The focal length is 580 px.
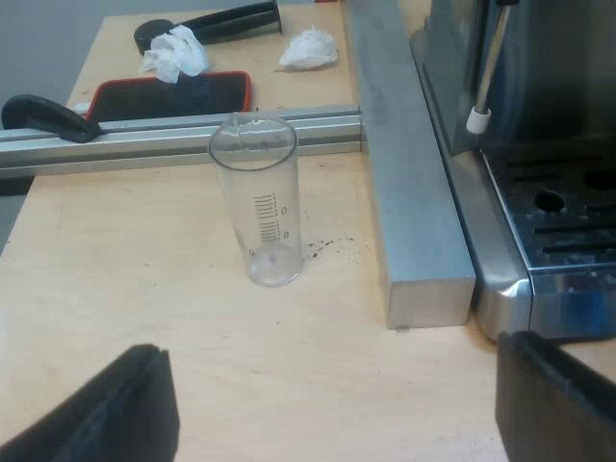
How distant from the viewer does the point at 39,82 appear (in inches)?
41.32

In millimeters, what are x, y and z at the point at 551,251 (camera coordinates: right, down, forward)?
(137, 3, 341)

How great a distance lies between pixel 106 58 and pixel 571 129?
0.468 meters

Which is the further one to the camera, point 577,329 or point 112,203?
point 112,203

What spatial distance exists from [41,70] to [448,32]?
0.863 m

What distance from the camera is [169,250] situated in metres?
0.433

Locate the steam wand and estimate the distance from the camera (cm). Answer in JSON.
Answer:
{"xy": [486, 77], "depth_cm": 36.2}

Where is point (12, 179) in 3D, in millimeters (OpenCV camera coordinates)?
(-260, -57, 504)

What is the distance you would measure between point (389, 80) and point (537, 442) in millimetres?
419

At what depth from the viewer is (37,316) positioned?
39.9 cm

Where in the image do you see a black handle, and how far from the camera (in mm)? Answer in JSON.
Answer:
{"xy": [43, 115], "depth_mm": 485}

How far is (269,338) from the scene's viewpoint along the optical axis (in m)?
0.376

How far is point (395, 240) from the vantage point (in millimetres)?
361

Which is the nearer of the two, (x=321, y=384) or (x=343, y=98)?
(x=321, y=384)

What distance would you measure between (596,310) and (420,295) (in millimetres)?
99

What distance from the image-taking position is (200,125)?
0.496 metres

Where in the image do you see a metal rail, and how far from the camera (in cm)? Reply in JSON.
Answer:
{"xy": [144, 140], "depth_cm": 48.3}

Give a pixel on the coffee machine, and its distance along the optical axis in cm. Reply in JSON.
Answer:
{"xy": [500, 279], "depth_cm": 33.4}

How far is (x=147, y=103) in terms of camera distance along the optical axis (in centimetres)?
53.5

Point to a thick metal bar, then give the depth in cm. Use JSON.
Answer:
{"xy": [410, 192], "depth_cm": 39.0}

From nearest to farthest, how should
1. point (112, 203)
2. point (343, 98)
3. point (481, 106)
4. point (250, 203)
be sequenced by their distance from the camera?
point (250, 203) < point (481, 106) < point (112, 203) < point (343, 98)

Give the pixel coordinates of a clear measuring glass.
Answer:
(256, 207)

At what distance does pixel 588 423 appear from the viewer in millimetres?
82
